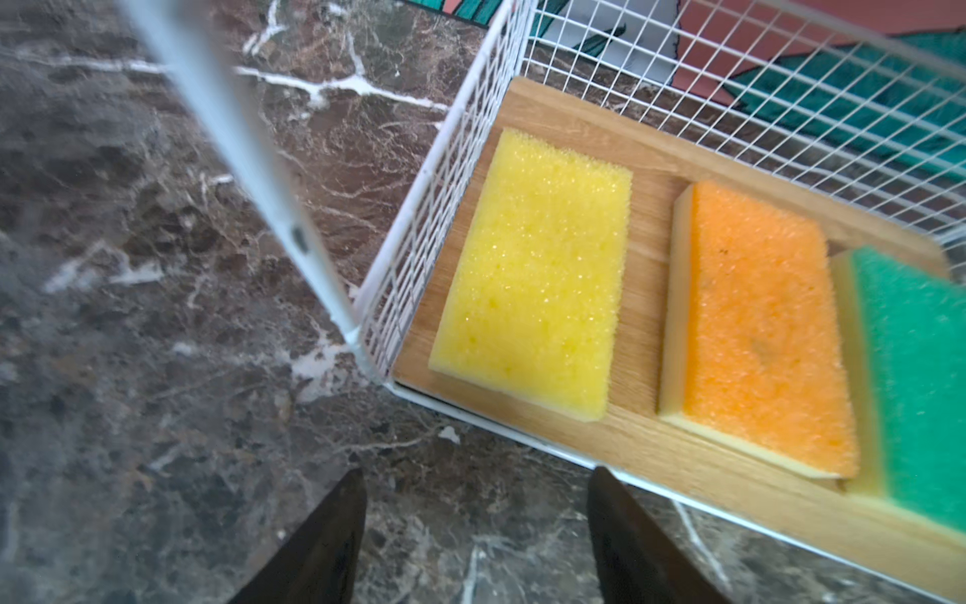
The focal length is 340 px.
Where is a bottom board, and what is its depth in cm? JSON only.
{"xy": [680, 459], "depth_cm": 14.3}
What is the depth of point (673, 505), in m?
0.151
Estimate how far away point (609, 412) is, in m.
0.145
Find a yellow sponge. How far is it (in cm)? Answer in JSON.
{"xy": [539, 278], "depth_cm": 14.6}
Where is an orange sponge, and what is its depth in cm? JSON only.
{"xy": [758, 335], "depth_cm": 15.0}
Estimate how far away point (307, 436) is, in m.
0.141
